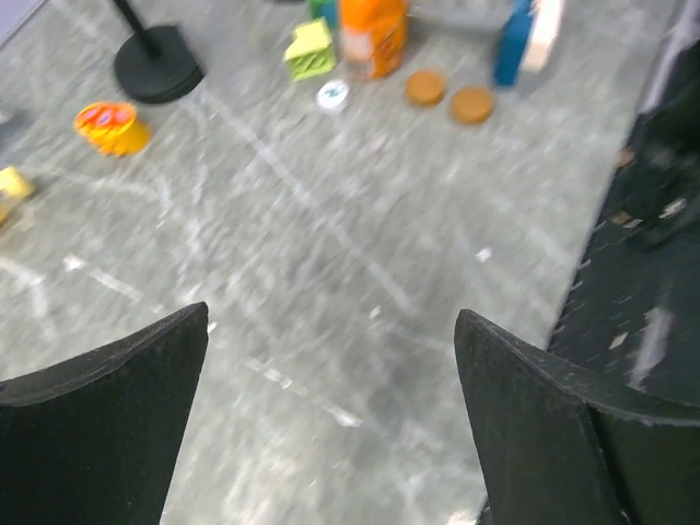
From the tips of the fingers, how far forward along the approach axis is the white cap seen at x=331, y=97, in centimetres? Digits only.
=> 32.8
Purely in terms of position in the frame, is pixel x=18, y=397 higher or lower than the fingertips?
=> lower
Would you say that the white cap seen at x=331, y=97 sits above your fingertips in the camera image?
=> yes
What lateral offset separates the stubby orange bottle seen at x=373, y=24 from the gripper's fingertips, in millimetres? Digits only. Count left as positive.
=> -24
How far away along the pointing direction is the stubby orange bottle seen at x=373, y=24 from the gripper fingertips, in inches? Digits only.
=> 13.2
